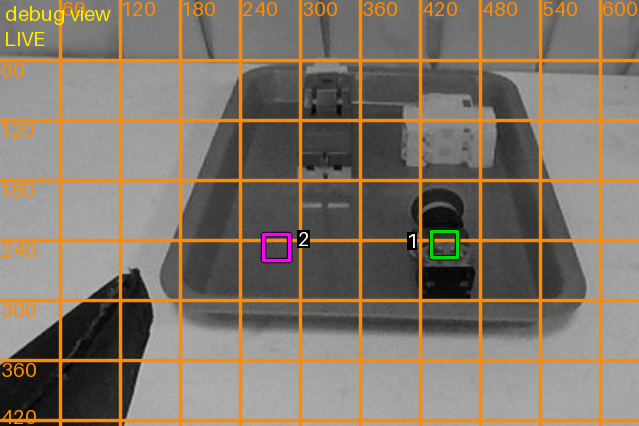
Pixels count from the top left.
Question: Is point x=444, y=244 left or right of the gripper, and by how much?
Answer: Best guess: 4.4 centimetres to the right.

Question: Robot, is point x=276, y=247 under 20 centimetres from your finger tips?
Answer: no

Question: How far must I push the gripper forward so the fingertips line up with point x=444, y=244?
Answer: 28.6 centimetres.

